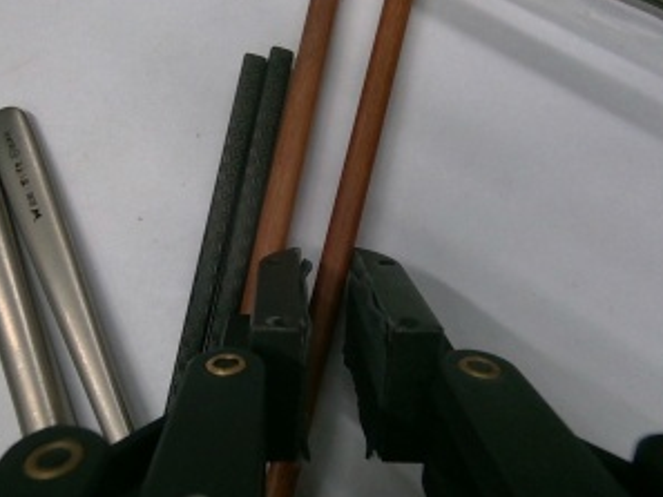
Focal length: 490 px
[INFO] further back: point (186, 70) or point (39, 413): point (186, 70)
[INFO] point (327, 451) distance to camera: 10.3 cm
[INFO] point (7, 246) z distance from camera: 11.1 cm
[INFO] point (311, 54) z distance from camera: 12.4 cm
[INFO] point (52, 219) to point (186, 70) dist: 5.3 cm
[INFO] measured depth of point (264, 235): 11.2 cm
